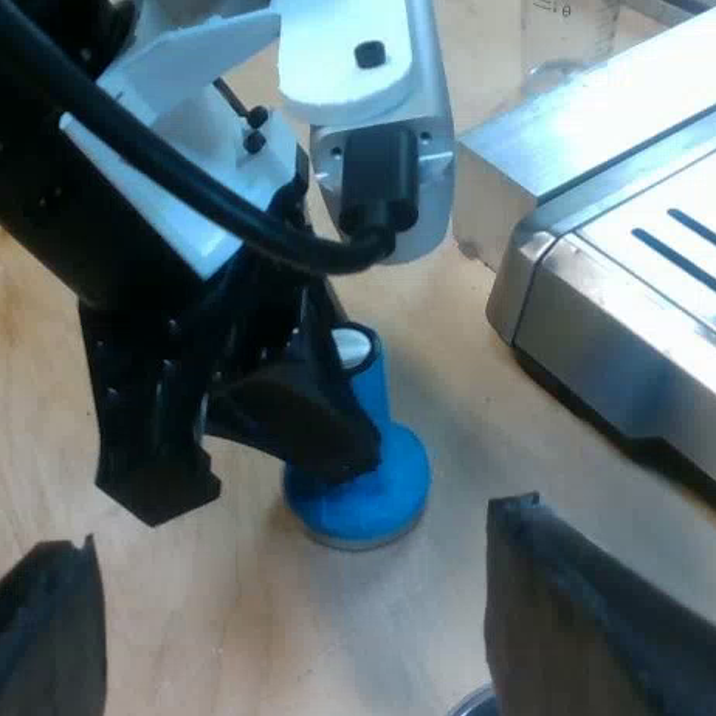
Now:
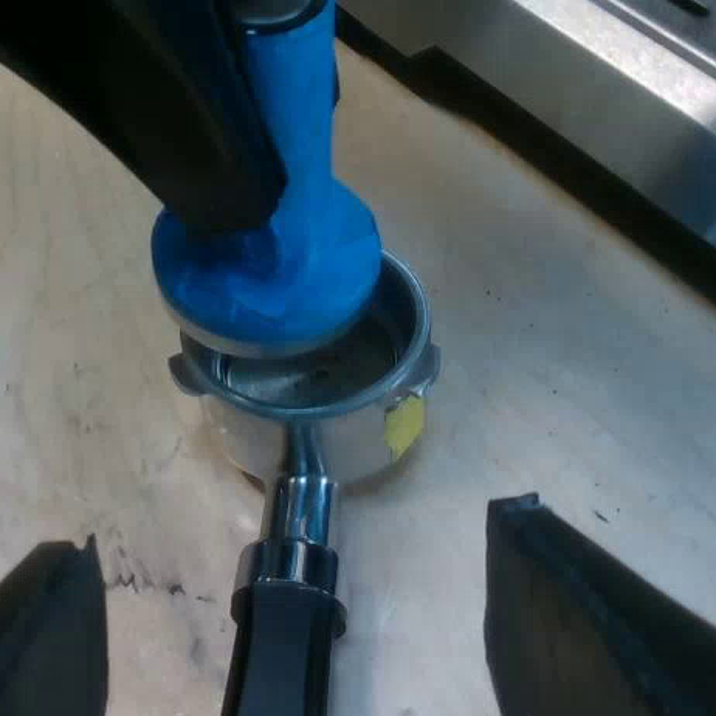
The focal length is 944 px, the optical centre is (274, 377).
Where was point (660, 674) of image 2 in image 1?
on the gripper
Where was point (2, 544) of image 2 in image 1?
out of view
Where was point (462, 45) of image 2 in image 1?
[691, 445]
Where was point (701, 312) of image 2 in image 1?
out of view
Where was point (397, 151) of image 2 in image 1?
[619, 530]
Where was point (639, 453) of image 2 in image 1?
out of view
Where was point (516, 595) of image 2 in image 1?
on the gripper
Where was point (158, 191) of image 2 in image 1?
moved
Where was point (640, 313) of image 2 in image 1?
out of view
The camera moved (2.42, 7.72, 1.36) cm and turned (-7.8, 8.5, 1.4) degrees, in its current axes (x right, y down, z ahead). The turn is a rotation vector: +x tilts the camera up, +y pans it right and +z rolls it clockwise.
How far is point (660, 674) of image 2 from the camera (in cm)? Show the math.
In image 1: it moves with the camera, so can't triangulate
Depth by eye: about 7.9 cm
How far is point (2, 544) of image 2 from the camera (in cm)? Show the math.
In image 1: out of view, so can't triangulate
Depth by eye: about 23.8 cm
